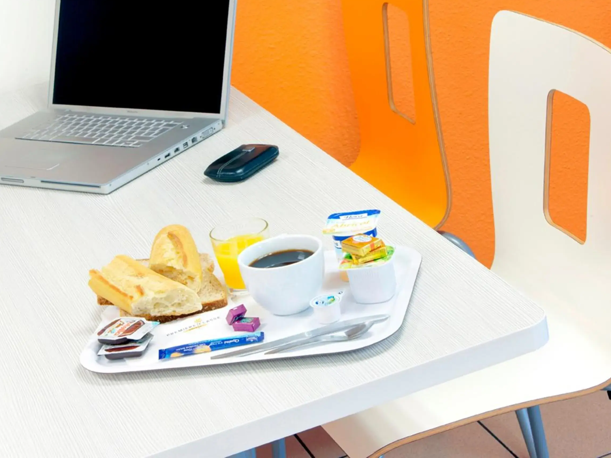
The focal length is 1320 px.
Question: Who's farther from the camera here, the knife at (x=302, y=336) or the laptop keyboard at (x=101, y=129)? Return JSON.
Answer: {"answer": "laptop keyboard"}

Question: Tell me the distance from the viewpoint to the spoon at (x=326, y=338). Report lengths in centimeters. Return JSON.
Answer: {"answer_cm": 143.4}

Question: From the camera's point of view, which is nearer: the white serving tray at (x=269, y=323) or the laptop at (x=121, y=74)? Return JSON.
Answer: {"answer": "white serving tray"}

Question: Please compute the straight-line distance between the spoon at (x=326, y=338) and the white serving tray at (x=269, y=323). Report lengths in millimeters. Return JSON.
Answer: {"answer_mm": 85}

